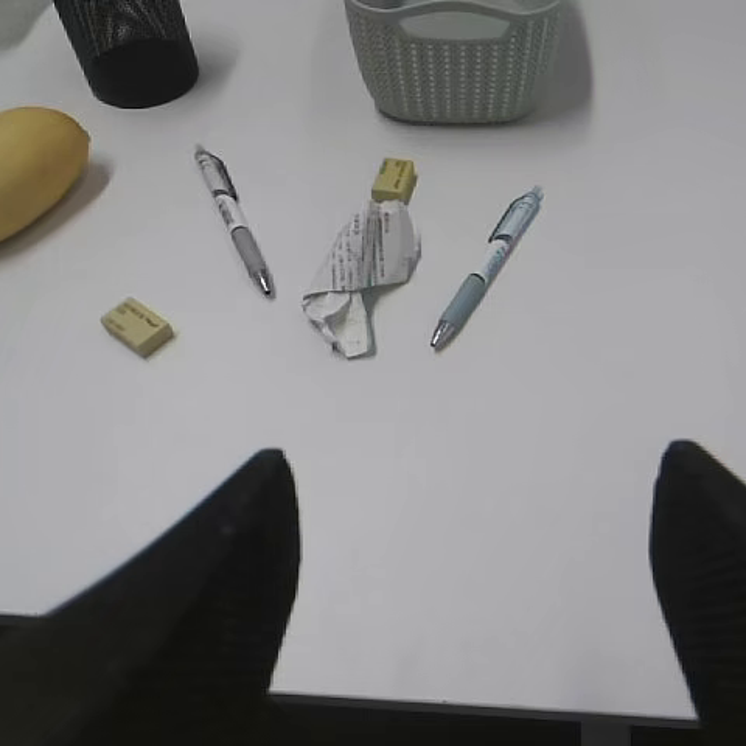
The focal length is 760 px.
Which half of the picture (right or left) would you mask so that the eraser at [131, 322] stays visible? right
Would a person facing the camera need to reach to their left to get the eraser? no
